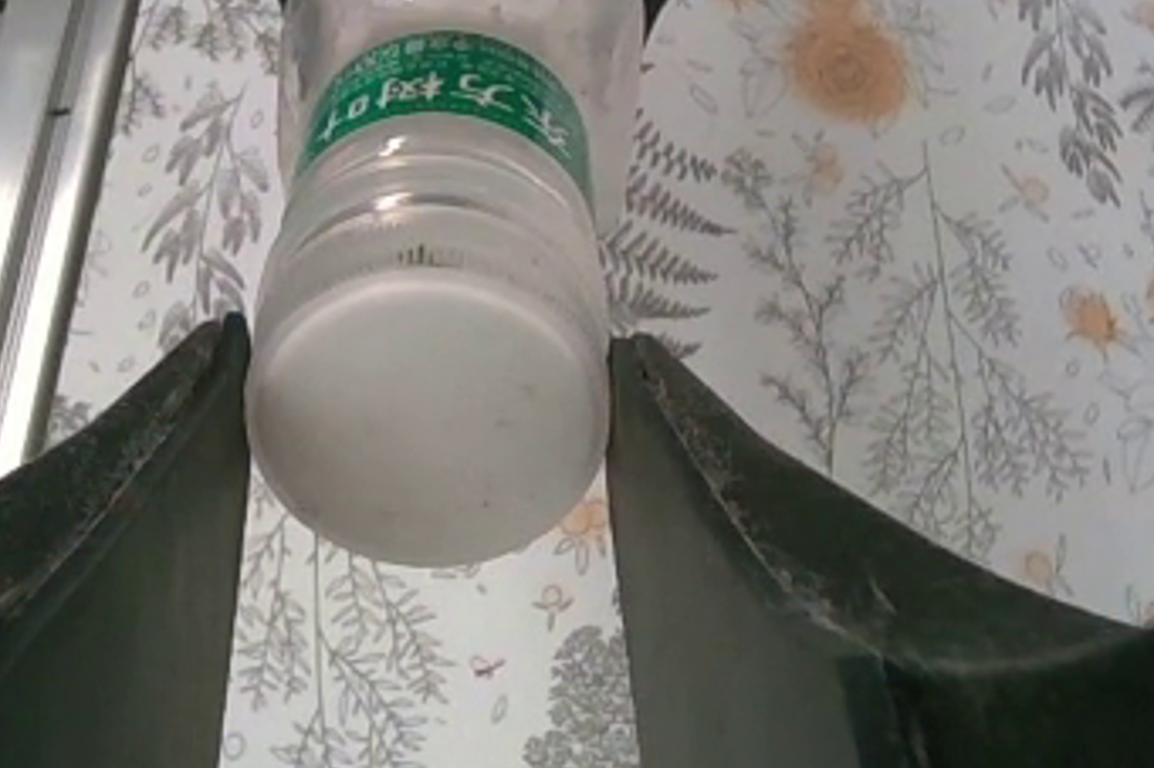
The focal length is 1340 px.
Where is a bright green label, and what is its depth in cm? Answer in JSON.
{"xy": [465, 76], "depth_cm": 17.3}
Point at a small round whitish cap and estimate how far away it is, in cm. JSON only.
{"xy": [421, 400], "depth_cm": 13.9}
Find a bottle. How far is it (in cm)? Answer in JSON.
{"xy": [465, 1], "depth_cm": 19.2}
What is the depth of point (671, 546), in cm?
10.8
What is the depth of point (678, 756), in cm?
10.5
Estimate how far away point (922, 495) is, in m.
0.419
